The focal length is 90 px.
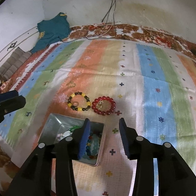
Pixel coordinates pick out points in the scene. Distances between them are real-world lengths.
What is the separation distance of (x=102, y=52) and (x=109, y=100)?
0.33 meters

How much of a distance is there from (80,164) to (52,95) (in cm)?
25.7

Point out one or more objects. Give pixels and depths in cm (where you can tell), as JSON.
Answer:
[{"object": "red bead bracelet", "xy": [103, 105]}, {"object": "folded grey cloth", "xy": [11, 63]}, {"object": "open metal tin", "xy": [51, 128], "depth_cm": 21.4}]

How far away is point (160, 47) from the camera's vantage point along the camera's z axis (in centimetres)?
52.8

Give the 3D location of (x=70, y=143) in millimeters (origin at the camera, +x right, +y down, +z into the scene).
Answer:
(-24, 39, 72)

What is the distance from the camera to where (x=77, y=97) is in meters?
0.32

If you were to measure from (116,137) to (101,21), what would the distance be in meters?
1.07

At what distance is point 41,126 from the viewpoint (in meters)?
0.25

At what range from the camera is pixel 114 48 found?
1.658ft

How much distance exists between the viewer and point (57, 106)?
0.30 metres

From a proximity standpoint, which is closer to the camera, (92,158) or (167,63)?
(92,158)

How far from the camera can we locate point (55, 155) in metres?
0.06

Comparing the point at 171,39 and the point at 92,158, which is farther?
the point at 171,39

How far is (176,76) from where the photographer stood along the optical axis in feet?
1.10

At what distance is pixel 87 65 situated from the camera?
1.375ft

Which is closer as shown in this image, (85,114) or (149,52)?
(85,114)

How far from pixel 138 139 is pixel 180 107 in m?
0.32

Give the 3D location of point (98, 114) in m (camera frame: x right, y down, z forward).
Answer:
(0.002, 0.048, 0.273)
